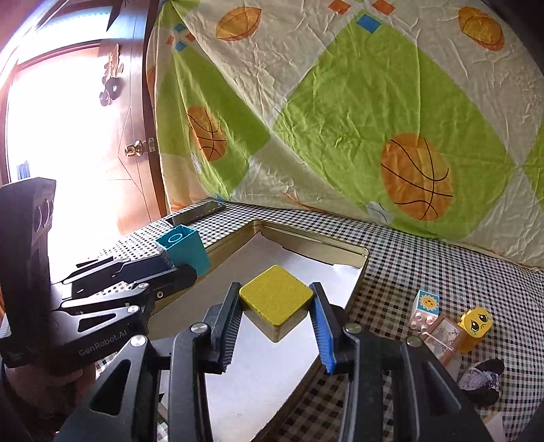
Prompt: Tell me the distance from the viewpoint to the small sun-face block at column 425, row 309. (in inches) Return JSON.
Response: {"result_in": 7.1}

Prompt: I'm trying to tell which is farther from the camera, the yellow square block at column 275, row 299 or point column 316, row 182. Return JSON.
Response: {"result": "point column 316, row 182"}

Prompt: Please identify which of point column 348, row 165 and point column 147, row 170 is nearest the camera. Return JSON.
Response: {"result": "point column 348, row 165"}

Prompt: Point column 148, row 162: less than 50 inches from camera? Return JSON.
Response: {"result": true}

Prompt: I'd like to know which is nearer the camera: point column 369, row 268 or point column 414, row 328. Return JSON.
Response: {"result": "point column 414, row 328"}

